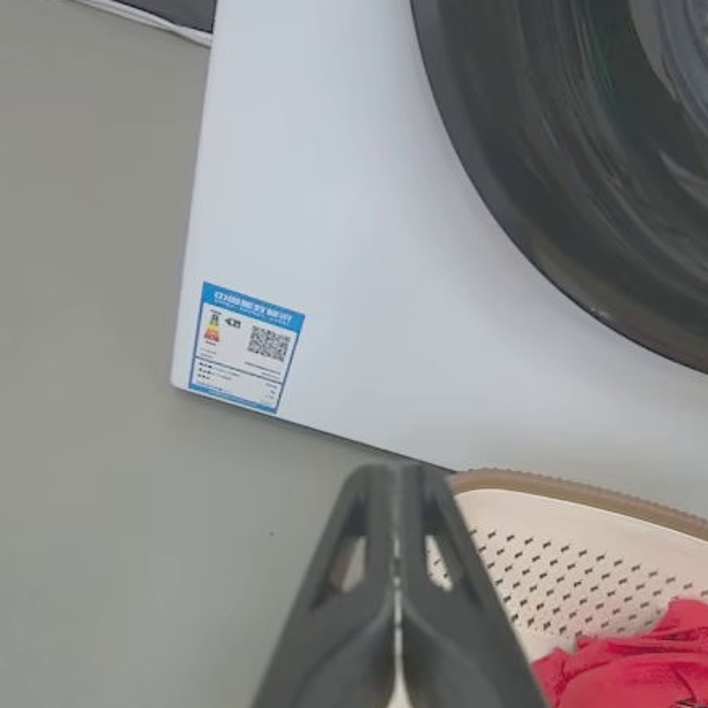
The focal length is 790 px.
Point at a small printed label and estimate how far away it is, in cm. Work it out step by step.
Location: (249, 331)
Edge pixels: (195, 335), (291, 364)
Apparent size = √((291 - 195)² + (364 - 335)²) = 100 px
Real size ≈ 6.8 cm
Depth = focal length × real size / apparent size = 790 × 6.8 / 100 = 53.7 cm
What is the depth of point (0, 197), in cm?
68.7
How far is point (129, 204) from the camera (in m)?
0.726
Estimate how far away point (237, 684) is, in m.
0.477
